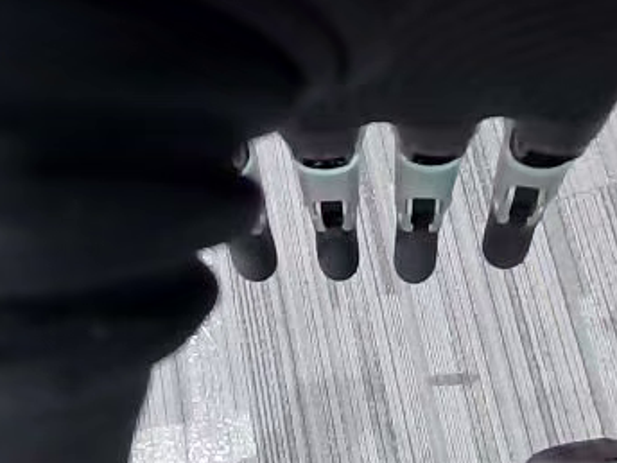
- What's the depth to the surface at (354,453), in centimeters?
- 61.5 cm
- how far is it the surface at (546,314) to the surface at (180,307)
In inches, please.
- 23.4 in
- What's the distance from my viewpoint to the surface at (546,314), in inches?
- 23.3 in
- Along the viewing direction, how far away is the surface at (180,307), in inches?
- 2.8 in
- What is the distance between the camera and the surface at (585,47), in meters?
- 0.085 m
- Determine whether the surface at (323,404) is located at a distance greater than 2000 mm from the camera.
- nope
